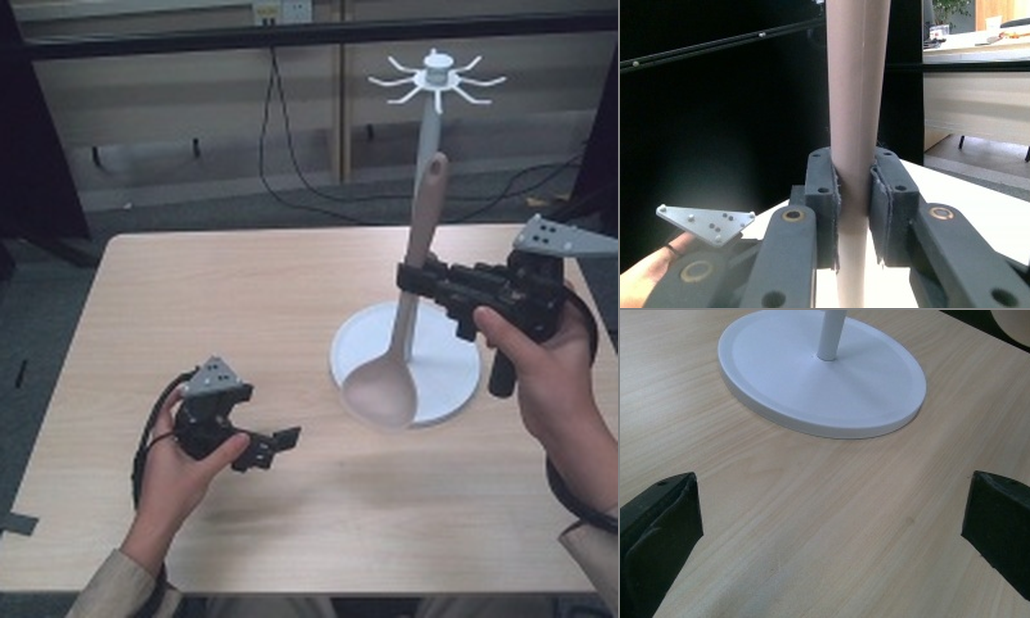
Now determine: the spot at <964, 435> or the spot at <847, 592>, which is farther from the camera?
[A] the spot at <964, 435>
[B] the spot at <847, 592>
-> [A]
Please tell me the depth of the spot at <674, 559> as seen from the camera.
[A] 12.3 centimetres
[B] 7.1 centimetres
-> [B]
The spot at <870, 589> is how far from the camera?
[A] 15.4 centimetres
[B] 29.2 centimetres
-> [A]
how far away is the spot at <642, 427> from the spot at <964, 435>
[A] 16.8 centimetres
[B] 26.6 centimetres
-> [B]
